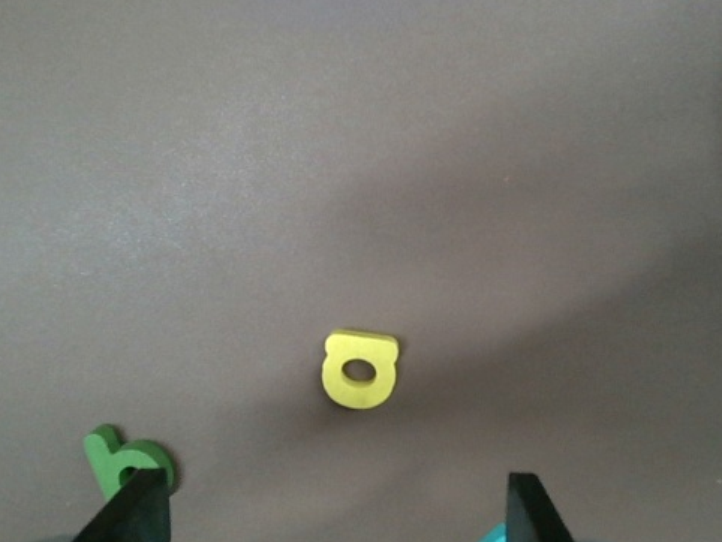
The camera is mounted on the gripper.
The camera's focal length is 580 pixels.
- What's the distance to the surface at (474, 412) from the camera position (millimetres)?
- 199 millimetres
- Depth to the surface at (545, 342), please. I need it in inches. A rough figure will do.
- 8 inches
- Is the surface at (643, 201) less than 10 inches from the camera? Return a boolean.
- true
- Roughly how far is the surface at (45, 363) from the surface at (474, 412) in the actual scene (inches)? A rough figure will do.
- 6 inches
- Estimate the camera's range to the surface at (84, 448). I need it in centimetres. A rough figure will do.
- 21 centimetres
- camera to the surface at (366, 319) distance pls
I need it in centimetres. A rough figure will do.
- 20 centimetres
